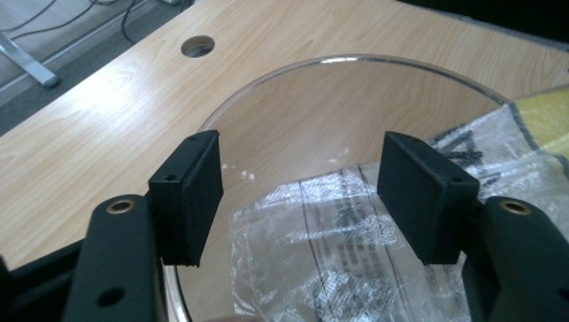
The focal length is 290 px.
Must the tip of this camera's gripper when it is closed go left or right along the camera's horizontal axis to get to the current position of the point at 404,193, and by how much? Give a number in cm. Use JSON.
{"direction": "right", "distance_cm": 3.4}

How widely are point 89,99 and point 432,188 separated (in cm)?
42.2

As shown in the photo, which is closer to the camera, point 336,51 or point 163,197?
point 163,197

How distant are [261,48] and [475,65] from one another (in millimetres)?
283

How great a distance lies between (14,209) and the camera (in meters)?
0.294

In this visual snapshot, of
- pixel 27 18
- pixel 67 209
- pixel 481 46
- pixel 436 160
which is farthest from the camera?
pixel 27 18

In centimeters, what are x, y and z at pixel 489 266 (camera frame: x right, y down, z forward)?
(4.9, 2.5, 6.8)

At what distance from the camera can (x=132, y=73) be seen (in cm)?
39.5

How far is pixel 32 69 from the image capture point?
130.3 centimetres

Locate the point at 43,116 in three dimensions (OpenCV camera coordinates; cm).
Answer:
(-30.1, -5.6, 36.0)

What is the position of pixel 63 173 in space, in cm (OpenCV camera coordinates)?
(-24.0, 1.4, 31.4)

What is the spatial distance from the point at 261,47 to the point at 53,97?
1312mm

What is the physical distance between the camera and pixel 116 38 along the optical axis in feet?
4.800

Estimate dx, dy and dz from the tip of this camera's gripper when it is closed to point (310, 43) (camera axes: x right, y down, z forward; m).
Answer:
(0.032, -0.161, 0.301)

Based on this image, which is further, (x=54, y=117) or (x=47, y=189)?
(x=54, y=117)

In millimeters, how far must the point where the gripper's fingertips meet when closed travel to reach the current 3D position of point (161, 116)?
292

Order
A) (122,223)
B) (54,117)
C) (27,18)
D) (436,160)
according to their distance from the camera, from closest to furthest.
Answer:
(122,223) → (436,160) → (54,117) → (27,18)

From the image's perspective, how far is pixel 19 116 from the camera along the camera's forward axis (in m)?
1.225

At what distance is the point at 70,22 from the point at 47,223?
5.616ft

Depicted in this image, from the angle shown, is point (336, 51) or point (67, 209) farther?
point (336, 51)

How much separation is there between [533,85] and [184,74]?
1.430 ft

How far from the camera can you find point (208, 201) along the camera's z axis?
9.2cm

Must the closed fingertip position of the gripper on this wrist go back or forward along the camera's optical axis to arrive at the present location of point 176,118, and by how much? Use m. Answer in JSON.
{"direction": "forward", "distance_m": 0.240}

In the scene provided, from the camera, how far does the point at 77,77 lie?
1334 mm

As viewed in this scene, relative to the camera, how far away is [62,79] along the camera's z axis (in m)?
1.328

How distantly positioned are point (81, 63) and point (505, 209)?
68.17 inches

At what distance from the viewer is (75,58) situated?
140.1 centimetres
